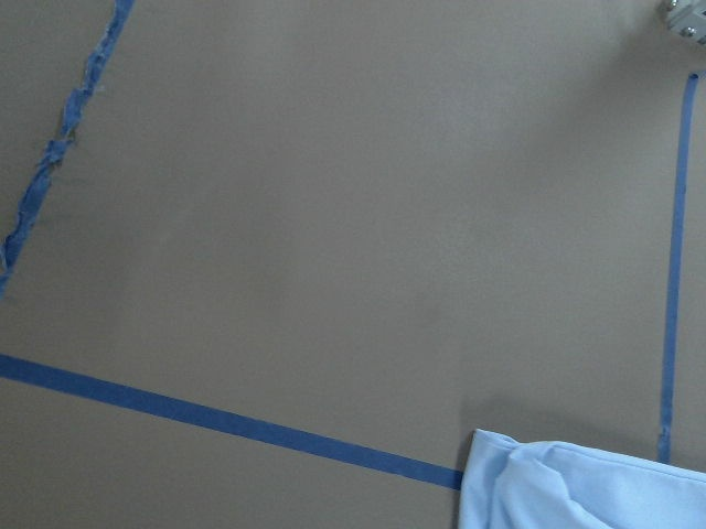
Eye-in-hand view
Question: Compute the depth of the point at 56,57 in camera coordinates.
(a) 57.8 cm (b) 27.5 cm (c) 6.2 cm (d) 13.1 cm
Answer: (b)

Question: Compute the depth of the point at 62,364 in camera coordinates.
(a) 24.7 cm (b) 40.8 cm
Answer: (a)

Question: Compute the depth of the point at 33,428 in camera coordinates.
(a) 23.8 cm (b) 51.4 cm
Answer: (a)

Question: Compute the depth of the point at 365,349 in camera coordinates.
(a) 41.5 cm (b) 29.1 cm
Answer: (b)

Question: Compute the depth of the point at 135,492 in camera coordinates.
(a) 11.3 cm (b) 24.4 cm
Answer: (b)

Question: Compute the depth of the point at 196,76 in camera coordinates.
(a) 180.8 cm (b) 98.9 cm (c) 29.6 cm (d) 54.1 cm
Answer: (c)

